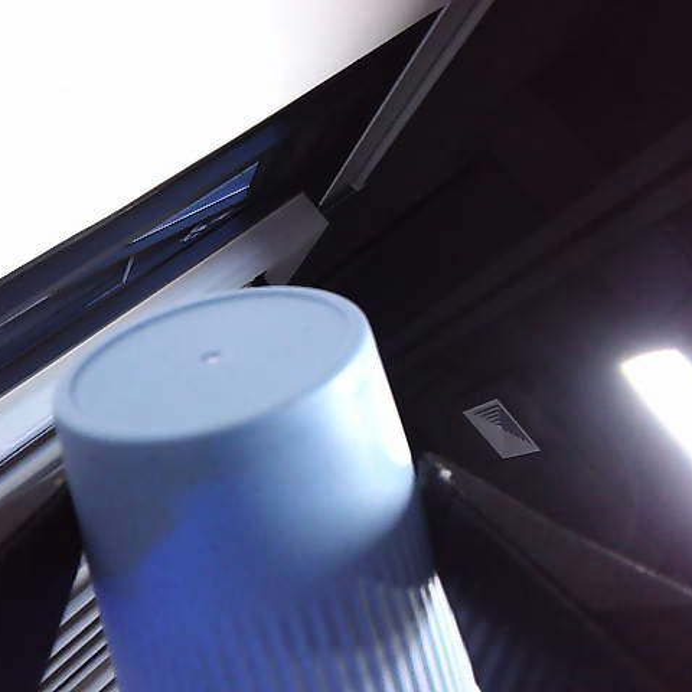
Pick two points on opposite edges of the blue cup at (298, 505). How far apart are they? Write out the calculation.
True span ≈ 5.7 cm
Edge pixels: (88, 559), (415, 476)
Span in the image = √((415 - 88)² + (559 - 476)²) = 337 px
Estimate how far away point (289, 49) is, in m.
1.633
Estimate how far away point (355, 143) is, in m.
3.304
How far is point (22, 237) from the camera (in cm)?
151.8
